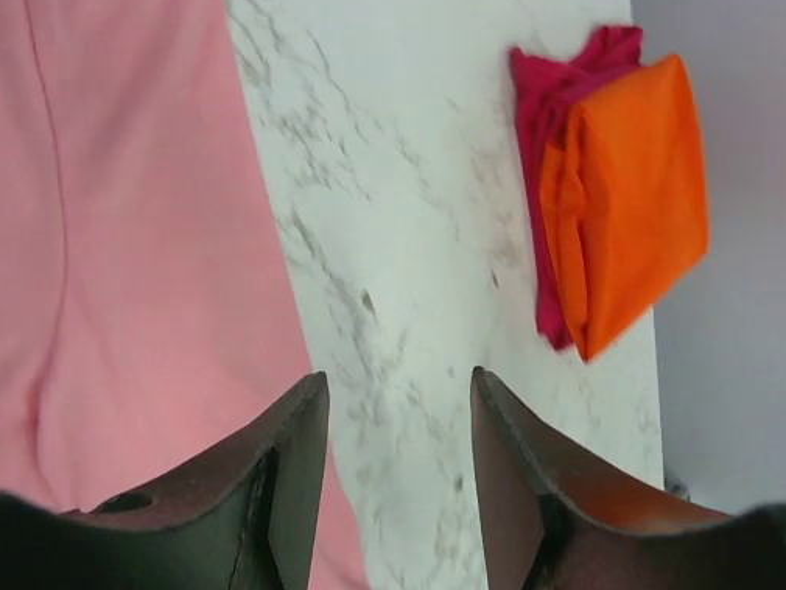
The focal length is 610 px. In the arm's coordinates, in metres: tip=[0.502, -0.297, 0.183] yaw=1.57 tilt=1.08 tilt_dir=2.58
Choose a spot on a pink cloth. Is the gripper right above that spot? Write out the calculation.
Pink cloth: at (98, 312)
Spot straight below the gripper: (133, 340)
Offset right in the image ≈ -0.014 m
Offset up in the image ≈ 0.013 m
Image right, in the arm's axes = (cos(yaw), sin(yaw)) = (cos(1.57), sin(1.57)) = (0.001, 1.000)
Image up, in the arm's axes = (-sin(yaw), cos(yaw)) = (-1.000, 0.001)
Move = offset right × image right + offset up × image up = -0.014 × (0.001, 1.000) + 0.013 × (-1.000, 0.001) = (-0.013, -0.014) m
New position = tip + move = (0.502, -0.297) + (-0.013, -0.014) = (0.489, -0.311) m
Distance to move = √((-0.013)² + (-0.014)²) = 0.019 m
Lined up (within 0.02 m)? 0.019 < 0.02, so yes
